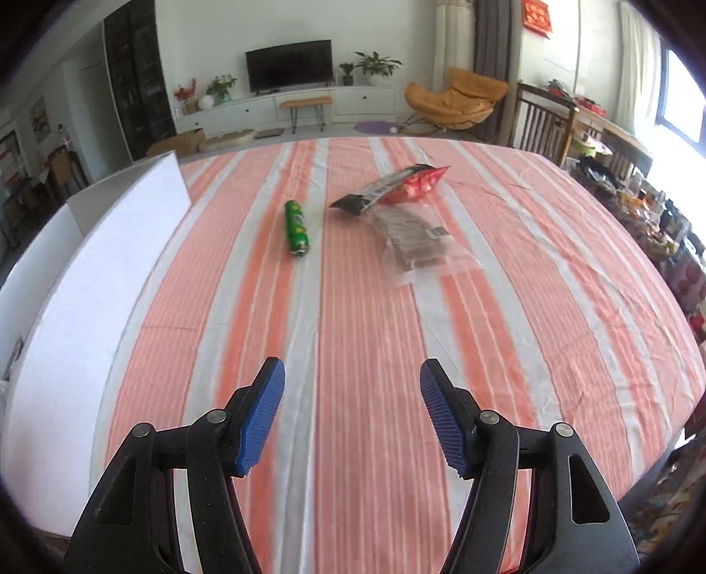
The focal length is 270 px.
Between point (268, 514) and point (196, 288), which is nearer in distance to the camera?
point (268, 514)

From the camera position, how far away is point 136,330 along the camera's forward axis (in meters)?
0.208

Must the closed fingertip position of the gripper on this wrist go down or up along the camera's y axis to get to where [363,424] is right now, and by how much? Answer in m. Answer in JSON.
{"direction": "down", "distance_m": 0.047}

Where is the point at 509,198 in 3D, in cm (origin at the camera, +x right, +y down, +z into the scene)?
(24.4, -14.2, 34.5)

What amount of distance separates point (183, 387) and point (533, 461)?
21.9 centimetres

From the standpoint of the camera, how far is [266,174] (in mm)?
408

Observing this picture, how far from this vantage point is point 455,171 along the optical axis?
400 mm

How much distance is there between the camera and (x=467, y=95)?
5.576ft

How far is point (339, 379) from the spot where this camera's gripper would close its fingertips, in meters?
0.056

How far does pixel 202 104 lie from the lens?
80.52 inches

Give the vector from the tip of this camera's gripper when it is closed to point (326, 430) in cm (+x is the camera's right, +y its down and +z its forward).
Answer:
(-1.5, 5.1, 2.6)

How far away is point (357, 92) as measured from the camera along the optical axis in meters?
2.119

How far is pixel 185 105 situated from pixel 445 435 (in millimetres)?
3410

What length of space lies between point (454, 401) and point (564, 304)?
22.5 centimetres

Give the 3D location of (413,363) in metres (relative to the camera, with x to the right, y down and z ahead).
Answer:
(0.046, 0.051, 0.185)

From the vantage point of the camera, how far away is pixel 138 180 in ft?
0.758

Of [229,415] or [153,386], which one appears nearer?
[229,415]

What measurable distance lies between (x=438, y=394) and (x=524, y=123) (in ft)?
8.331

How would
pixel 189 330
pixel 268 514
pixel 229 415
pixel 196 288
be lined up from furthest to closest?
pixel 196 288
pixel 189 330
pixel 268 514
pixel 229 415

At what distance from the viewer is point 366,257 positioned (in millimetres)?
260

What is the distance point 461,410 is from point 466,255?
0.701ft

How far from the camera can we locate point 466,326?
20.3cm

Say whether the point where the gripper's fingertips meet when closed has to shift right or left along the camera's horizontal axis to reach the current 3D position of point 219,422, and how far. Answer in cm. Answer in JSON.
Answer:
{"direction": "left", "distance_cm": 4.0}

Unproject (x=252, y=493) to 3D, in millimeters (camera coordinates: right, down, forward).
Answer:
(-60, 124, 126)

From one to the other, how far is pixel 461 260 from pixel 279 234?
19.5 cm

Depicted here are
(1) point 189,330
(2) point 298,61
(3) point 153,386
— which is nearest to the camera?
(3) point 153,386

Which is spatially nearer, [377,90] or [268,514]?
[268,514]
